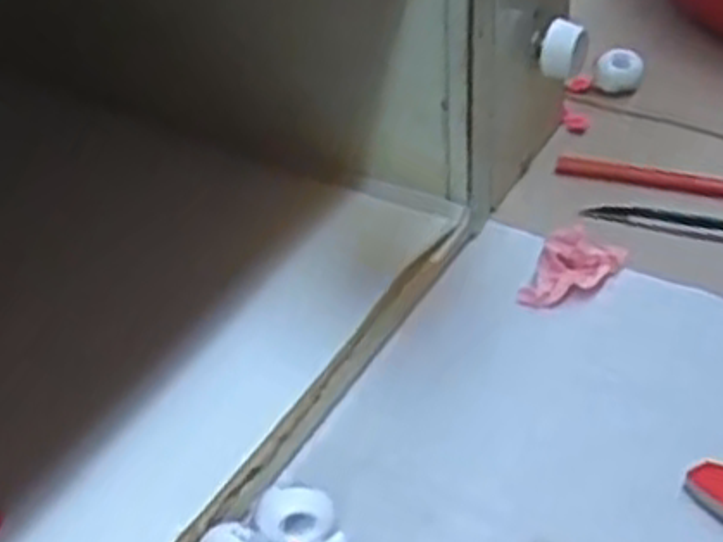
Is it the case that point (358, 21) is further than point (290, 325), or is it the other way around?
point (290, 325)

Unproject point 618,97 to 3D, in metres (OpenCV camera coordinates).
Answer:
(0.131, -0.088, 0.576)

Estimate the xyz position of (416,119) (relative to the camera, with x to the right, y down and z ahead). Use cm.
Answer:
(2.3, -6.2, 46.6)

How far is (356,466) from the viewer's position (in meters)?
0.409

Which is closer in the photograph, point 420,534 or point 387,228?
point 420,534

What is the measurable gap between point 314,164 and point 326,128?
0.019 metres

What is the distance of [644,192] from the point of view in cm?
51.1

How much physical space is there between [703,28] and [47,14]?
339 millimetres

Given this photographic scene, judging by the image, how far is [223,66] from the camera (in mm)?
501

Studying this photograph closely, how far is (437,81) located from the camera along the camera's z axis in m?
0.451

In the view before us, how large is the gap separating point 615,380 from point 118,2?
0.271 m

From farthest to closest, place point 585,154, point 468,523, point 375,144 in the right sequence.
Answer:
point 585,154 > point 375,144 > point 468,523

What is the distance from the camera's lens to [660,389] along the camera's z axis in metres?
0.427

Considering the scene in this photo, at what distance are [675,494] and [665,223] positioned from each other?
14.7cm

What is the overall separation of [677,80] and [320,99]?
21.0cm

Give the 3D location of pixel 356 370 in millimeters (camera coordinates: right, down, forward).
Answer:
(-2, 36, 429)

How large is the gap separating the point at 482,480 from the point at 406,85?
0.160 meters

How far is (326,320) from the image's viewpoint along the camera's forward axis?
0.507 m

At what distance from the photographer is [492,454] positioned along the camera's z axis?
408mm

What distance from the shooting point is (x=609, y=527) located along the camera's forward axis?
14.80 inches

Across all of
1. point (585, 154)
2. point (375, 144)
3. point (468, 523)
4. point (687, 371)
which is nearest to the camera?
point (468, 523)

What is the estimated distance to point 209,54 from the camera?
1.645 feet

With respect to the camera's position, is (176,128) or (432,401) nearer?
(432,401)
